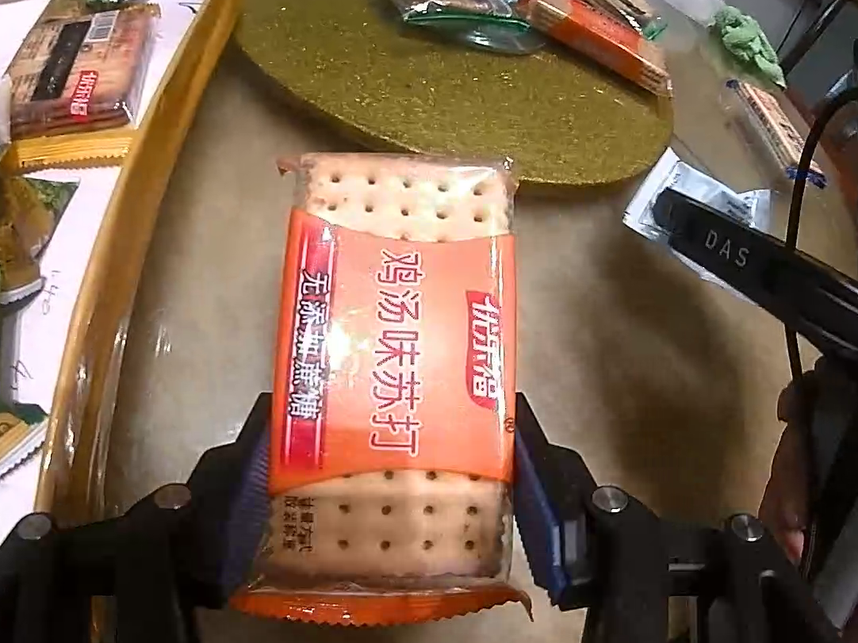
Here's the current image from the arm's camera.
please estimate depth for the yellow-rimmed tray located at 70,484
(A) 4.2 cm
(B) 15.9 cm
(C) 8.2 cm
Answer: C
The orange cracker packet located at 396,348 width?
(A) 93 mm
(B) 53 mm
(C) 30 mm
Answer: B
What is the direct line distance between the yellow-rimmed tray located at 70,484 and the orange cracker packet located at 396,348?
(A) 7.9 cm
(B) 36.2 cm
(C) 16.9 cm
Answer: A
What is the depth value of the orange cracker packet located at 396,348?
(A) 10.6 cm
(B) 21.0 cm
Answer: A
